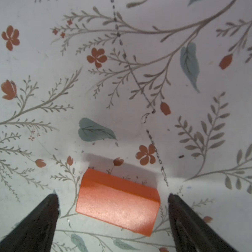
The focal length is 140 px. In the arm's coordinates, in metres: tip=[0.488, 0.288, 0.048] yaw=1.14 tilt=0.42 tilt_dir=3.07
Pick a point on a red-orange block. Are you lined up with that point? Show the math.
Red-orange block: pixel (117, 207)
Where the gripper would land: (114, 194)
Gap right in the picture ≈ 0.002 m
Gap up in the picture ≈ -0.011 m
Picture right, in the arm's axes = (cos(yaw), sin(yaw)) = (cos(1.14), sin(1.14)) = (0.418, 0.909)
Picture up, in the arm's axes = (-sin(yaw), cos(yaw)) = (-0.909, 0.418)
Move = gap right × picture right + gap up × picture up = 0.002 × (0.418, 0.909) + (-0.011) × (-0.909, 0.418) = (0.011, -0.003) m
Goal = tip + move = (0.488, 0.288) + (0.011, -0.003) = (0.499, 0.285) m
Distance to move = √(0.011² + (-0.003)²) = 0.011 m
Lined up (within 0.02 m)? 0.011 < 0.02, so yes
